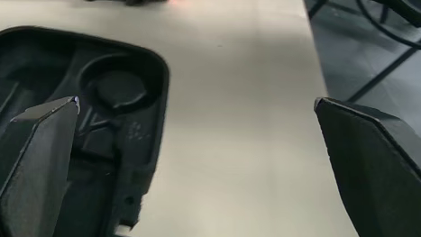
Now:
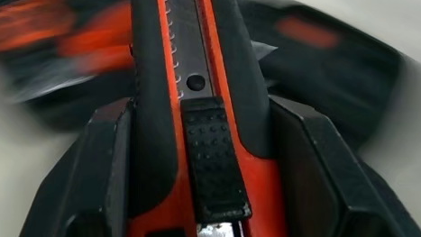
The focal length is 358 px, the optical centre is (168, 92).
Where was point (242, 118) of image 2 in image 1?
moved
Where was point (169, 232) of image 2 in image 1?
moved
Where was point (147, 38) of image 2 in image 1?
moved
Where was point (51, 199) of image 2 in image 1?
on the gripper
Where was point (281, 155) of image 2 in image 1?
on the gripper
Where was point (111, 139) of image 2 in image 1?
on the gripper
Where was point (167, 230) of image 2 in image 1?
moved
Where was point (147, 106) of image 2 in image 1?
moved
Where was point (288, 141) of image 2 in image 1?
on the gripper
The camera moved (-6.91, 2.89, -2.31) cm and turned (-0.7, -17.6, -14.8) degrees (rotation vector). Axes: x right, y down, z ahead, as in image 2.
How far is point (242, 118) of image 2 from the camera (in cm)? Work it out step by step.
Match in image 1: it moved, so can't triangulate
Depth by eye ≈ 8.5 cm
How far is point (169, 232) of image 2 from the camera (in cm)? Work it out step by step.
Match in image 1: it moved, so can't triangulate
Depth by eye ≈ 7.3 cm
